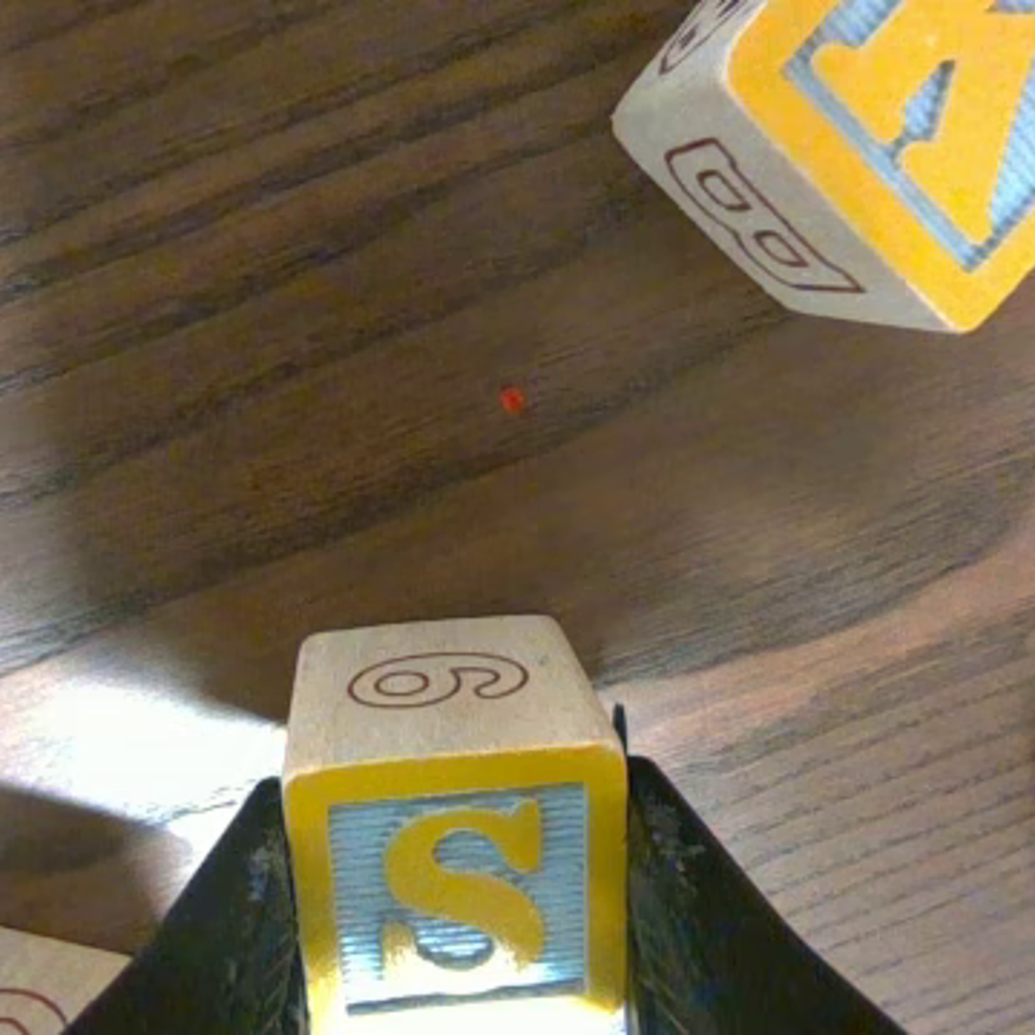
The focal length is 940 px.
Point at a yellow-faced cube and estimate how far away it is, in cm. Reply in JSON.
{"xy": [455, 751], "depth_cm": 8.1}
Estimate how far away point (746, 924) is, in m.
0.063
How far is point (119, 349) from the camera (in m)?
0.097
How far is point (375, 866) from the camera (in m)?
0.082
